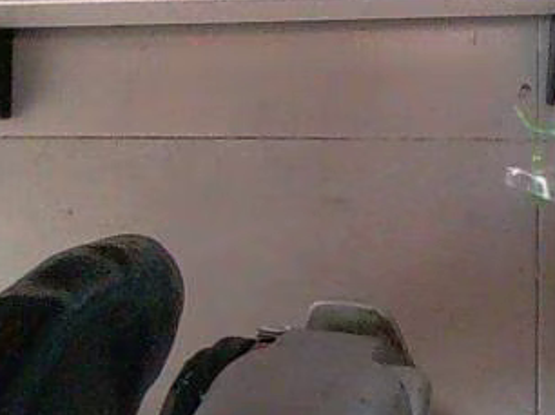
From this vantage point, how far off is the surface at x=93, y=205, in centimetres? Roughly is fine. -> The depth is 58 cm.
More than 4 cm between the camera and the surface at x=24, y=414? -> yes
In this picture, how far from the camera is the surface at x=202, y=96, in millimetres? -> Somewhere near 564 mm.
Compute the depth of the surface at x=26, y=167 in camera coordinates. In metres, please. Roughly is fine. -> It's about 0.60 m away.
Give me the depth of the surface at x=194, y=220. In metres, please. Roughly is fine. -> Roughly 0.56 m.
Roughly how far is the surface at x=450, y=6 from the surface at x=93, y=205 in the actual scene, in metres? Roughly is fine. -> I get 0.31 m.
